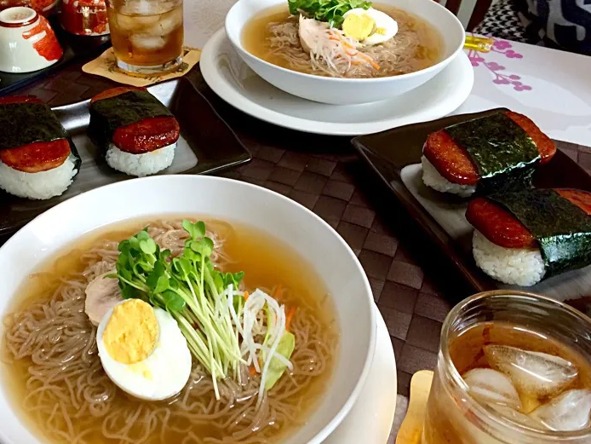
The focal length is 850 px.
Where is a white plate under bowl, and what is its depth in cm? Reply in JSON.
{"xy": [325, 114], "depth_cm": 69.5}
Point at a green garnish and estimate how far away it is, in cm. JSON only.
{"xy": [186, 293], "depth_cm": 50.3}
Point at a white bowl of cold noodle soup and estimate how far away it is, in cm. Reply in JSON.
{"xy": [347, 49], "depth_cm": 73.0}
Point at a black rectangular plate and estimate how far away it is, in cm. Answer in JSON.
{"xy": [13, 213], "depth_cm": 59.0}
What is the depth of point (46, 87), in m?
0.747
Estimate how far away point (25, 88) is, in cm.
74.2
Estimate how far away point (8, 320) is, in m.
0.514
